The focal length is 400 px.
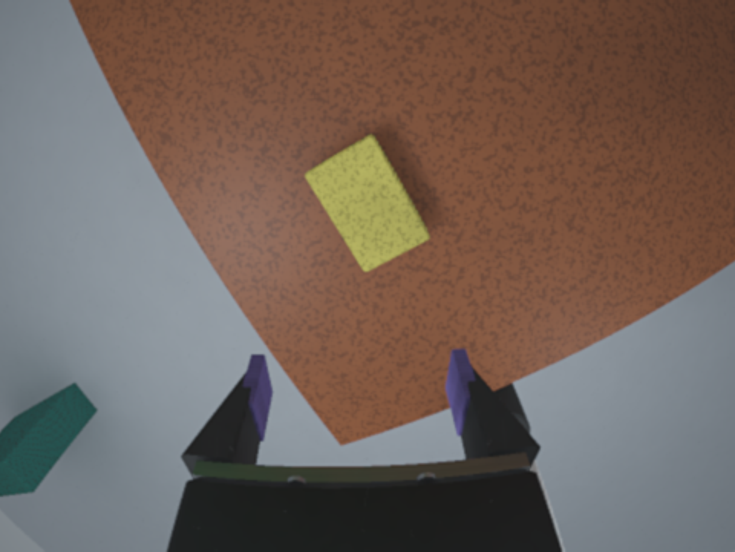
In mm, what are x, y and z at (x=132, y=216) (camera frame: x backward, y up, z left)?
(-1094, 184, 730)

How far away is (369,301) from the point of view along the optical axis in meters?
0.436

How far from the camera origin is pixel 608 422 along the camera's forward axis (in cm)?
133.4

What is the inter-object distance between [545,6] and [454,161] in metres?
0.192

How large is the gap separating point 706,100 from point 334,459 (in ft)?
5.013

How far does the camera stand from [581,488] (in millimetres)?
1495

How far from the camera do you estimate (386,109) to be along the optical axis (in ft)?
1.177

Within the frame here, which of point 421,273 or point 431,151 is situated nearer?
point 431,151

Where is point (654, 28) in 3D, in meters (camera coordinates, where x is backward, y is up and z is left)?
(-0.300, 0.268, -0.316)

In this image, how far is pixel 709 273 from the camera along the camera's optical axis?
15.87 inches

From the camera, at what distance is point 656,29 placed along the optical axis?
0.987ft

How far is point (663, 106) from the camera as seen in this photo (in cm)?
33.3

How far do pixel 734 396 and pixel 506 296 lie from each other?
190.7 cm

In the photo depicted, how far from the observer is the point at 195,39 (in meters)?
0.333

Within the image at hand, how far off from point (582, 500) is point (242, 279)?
1.938 m

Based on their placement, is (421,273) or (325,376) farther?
(325,376)

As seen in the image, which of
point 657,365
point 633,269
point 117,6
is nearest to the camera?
point 117,6
